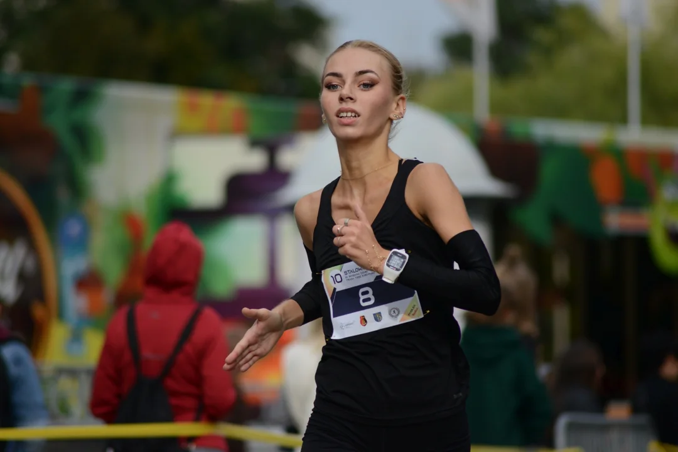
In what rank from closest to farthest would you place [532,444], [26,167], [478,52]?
[532,444], [26,167], [478,52]

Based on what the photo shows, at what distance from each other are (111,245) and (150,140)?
1.55 m

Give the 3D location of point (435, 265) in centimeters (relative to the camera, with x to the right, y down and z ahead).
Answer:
(27, 11, 679)

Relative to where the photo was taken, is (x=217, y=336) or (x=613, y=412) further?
(x=613, y=412)

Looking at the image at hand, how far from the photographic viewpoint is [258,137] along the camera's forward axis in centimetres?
3372

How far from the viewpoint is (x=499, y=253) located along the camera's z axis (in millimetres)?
36250

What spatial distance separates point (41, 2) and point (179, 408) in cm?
6657

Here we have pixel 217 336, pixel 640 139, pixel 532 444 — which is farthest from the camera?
pixel 640 139

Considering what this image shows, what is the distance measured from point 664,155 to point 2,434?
28821mm

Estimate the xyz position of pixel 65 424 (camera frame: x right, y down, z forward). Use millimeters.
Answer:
(-1683, 1219, 14883)

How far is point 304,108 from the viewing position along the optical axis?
3437 centimetres

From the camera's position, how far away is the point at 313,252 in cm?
757

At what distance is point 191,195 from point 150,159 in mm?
816

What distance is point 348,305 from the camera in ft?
23.4

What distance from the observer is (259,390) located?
97.8ft

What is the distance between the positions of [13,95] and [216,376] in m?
21.1

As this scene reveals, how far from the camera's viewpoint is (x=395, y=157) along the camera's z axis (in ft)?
24.5

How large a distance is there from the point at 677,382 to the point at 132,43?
53.8 metres

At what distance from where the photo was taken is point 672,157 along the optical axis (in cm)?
3906

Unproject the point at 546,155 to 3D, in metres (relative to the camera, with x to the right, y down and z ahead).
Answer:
(3.12, -1.06, 36.34)

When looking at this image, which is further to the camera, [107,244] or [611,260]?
[611,260]

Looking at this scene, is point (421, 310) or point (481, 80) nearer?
point (421, 310)

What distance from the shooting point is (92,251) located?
3275 centimetres
